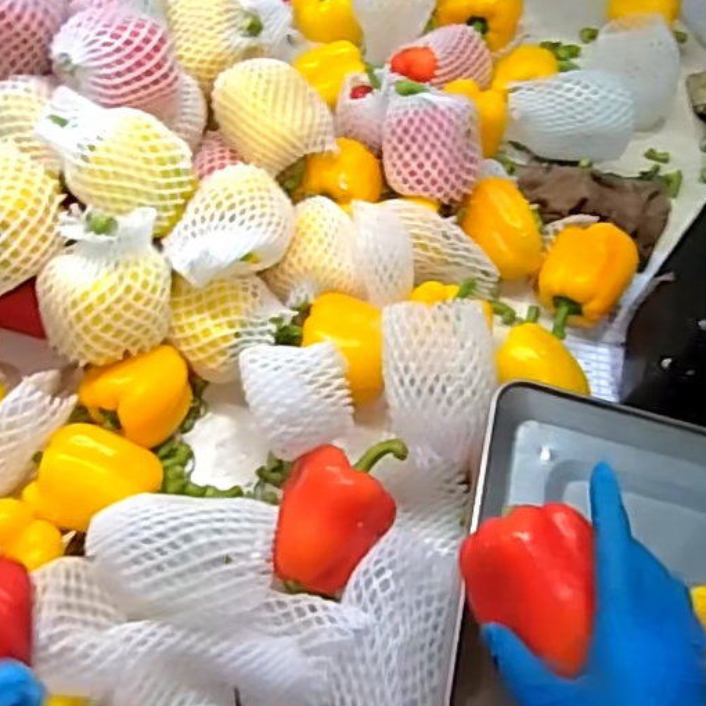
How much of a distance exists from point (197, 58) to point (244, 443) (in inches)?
14.31

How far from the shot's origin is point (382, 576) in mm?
561

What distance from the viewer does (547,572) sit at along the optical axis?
0.432m

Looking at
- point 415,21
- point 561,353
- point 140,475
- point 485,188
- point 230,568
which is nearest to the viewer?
point 230,568

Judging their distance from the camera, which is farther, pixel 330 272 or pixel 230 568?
pixel 330 272

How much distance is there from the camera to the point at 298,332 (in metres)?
0.657

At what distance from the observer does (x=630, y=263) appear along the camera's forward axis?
2.344ft

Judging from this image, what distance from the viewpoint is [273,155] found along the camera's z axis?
0.687m

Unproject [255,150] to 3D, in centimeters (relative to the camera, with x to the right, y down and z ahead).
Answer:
(-8.8, -18.5, 69.0)

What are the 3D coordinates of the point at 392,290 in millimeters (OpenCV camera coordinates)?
(34, -56, 673)

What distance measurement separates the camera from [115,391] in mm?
601

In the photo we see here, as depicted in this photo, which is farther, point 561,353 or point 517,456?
point 561,353

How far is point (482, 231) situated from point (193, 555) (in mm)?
393

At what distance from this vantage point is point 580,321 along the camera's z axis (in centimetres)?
72.4

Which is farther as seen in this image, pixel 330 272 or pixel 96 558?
pixel 330 272

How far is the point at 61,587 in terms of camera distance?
0.531 m

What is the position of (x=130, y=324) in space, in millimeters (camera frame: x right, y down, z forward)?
(-168, -23, 587)

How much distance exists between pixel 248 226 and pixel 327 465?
0.623 feet

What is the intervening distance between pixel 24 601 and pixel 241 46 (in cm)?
53.2

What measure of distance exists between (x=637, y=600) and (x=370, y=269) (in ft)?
1.157

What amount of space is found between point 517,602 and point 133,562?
0.243 m

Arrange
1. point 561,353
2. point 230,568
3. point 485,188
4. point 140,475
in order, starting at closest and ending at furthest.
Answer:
1. point 230,568
2. point 140,475
3. point 561,353
4. point 485,188

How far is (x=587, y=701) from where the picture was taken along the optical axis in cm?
38.5
